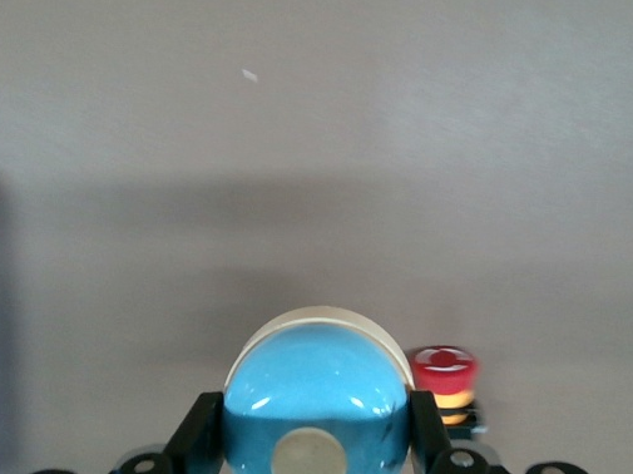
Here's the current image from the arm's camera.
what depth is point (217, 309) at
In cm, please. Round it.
Maybe 31 cm.
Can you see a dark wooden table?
No.
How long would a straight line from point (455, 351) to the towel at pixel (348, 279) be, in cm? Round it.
No towel in view, so I can't say.
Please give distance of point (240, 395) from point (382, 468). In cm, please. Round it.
Somewhere around 4 cm.
